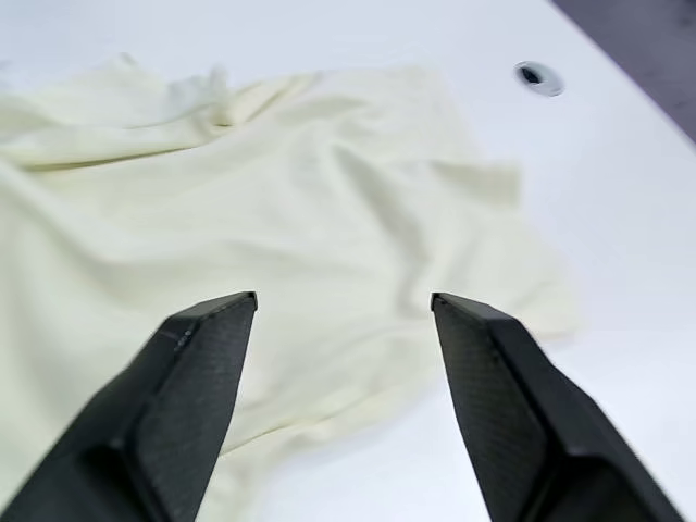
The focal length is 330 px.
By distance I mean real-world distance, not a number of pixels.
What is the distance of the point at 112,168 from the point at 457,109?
297 millimetres

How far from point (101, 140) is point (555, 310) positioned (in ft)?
1.135

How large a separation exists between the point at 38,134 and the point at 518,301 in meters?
0.362

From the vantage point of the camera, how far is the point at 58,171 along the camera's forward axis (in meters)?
0.229

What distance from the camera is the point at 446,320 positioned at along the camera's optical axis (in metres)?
0.093

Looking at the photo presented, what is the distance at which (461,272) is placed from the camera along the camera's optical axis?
0.776 feet

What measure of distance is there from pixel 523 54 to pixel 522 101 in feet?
0.293

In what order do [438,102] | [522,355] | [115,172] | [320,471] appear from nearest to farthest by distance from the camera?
[522,355] < [320,471] < [115,172] < [438,102]

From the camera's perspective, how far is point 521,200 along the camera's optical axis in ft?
0.904

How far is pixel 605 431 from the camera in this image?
2.14 inches

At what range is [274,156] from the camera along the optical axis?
0.857 feet

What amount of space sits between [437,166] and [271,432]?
0.774ft

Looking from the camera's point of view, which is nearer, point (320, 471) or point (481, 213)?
point (320, 471)

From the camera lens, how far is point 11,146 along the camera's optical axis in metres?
0.222

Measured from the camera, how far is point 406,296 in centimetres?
22.3

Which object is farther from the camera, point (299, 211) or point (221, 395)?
point (299, 211)

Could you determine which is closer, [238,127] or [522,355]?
[522,355]

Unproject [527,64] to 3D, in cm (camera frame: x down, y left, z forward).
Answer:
(-24.3, -20.4, 37.2)

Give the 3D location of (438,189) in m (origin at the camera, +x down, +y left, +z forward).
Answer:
(-0.073, -0.075, 0.269)

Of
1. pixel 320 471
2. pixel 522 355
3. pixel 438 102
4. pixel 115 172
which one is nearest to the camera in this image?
pixel 522 355

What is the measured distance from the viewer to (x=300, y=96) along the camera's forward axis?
29.2 cm

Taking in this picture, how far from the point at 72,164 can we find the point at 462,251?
289 mm

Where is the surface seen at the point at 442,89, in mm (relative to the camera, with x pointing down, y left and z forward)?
(-190, -95, 330)
